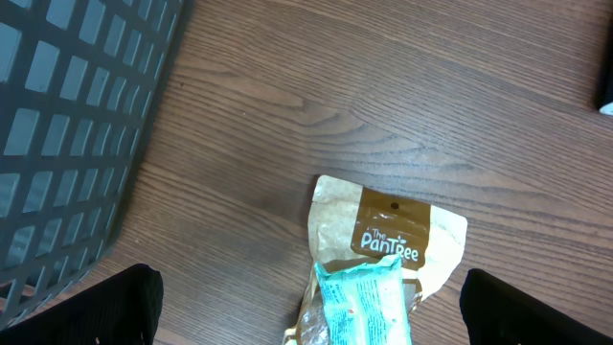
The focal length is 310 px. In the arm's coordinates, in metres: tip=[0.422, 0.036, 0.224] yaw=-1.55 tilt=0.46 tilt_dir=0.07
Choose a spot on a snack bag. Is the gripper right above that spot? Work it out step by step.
Snack bag: pixel (384, 254)
Going straight down, the gripper lands at: (311, 209)
Error right in the picture ~ 0.065 m
Error up in the picture ~ -0.036 m
Picture right, in the arm's axes = (cos(yaw), sin(yaw)) = (cos(-1.55), sin(-1.55)) = (0.021, -1.000)
Picture up, in the arm's axes = (-sin(yaw), cos(yaw)) = (1.000, 0.021)
Move = error right * picture right + error up * picture up = 0.065 * (0.021, -1.000) + (-0.036) * (1.000, 0.021) = (-0.035, -0.066) m
Goal = tip + move = (0.422, 0.036) + (-0.035, -0.066) = (0.387, -0.030) m
Distance to move = sqrt((-0.035)**2 + (-0.066)**2) = 0.075 m
Lined up (within 0.02 m)? 0.075 >= 0.02, so no
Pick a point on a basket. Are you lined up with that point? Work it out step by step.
Basket: pixel (66, 125)
Going straight down, the gripper lands at: (311, 209)
Error right in the picture ~ -0.144 m
Error up in the picture ~ 0.061 m
Picture right, in the arm's axes = (cos(yaw), sin(yaw)) = (cos(-1.55), sin(-1.55)) = (0.021, -1.000)
Picture up, in the arm's axes = (-sin(yaw), cos(yaw)) = (1.000, 0.021)
Move = error right * picture right + error up * picture up = -0.144 * (0.021, -1.000) + 0.061 * (1.000, 0.021) = (0.058, 0.145) m
Goal = tip + move = (0.422, 0.036) + (0.058, 0.145) = (0.480, 0.181) m
Distance to move = sqrt(0.058**2 + 0.145**2) = 0.156 m
Lined up (within 0.02 m)? 0.156 >= 0.02, so no
